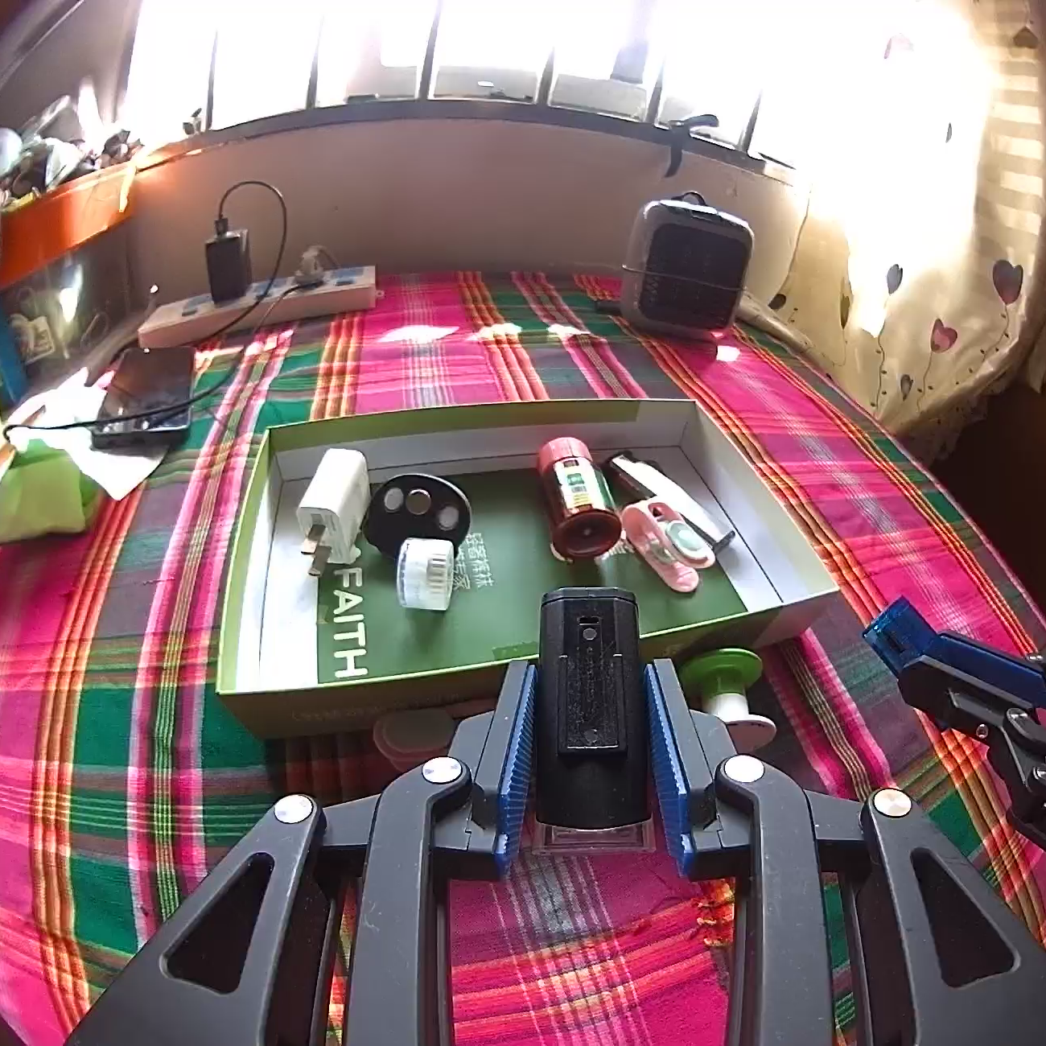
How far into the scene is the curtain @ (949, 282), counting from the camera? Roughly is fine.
48 centimetres

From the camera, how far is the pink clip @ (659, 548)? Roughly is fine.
23 centimetres

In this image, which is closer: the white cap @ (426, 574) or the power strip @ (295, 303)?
the white cap

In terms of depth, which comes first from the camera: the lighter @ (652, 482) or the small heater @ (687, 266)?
the lighter

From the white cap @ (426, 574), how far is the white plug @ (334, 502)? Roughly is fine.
5 centimetres

